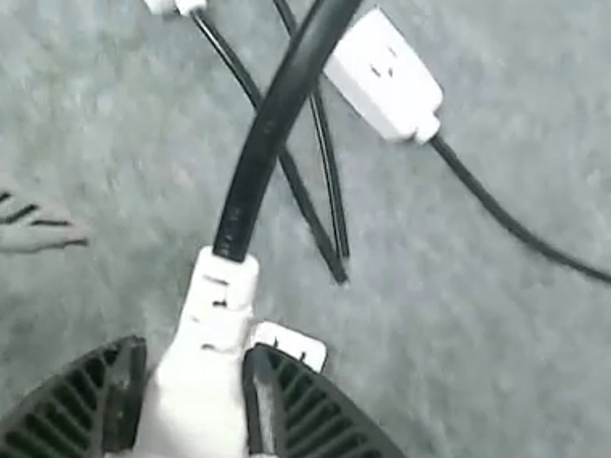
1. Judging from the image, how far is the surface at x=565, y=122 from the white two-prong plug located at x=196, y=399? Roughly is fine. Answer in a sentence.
The distance separating the surface at x=565, y=122 and the white two-prong plug located at x=196, y=399 is roughly 286mm.
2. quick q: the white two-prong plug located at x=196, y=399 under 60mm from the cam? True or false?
false
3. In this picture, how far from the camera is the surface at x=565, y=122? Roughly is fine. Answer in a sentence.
The distance between the camera and the surface at x=565, y=122 comes out to 358mm.
